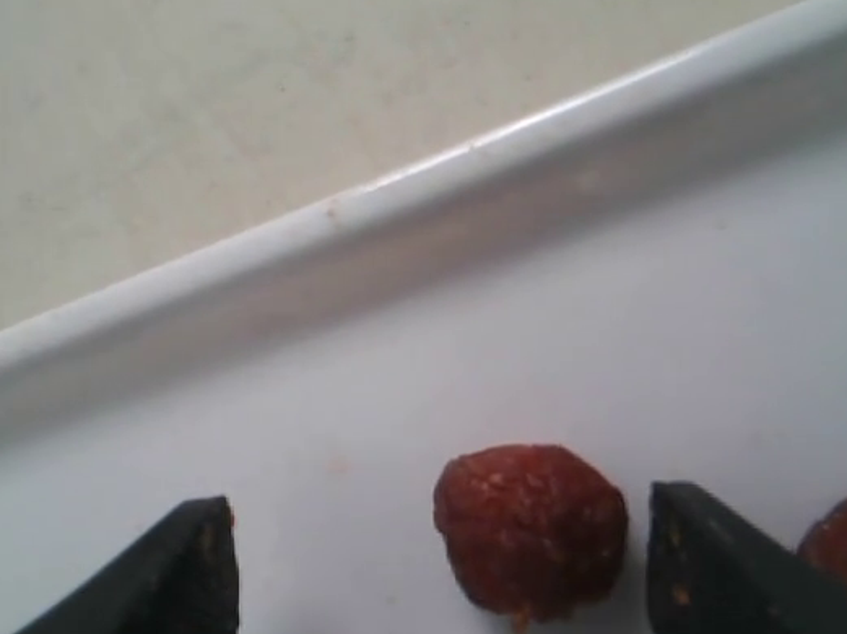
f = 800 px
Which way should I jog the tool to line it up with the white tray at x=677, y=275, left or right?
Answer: right
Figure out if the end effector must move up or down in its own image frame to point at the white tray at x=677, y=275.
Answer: up
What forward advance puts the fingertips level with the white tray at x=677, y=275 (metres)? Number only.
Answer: 0.021
